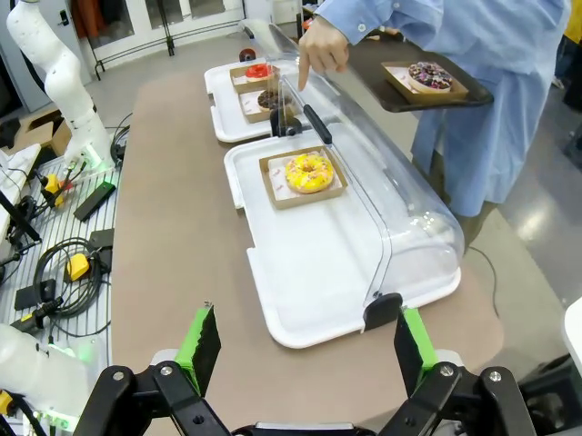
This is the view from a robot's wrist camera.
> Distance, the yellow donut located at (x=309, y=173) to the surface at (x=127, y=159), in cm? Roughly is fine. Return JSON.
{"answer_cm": 48}
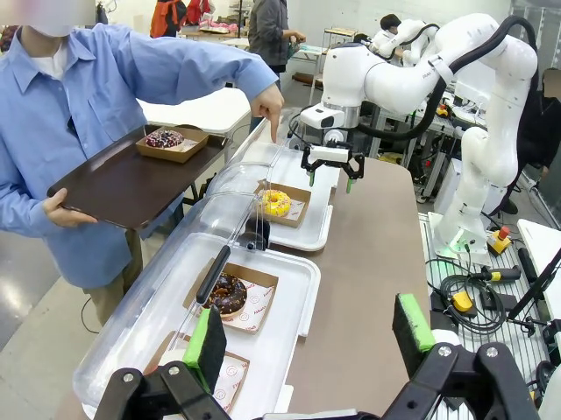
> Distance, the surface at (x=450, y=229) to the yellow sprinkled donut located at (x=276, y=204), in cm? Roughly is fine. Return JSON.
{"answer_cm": 61}
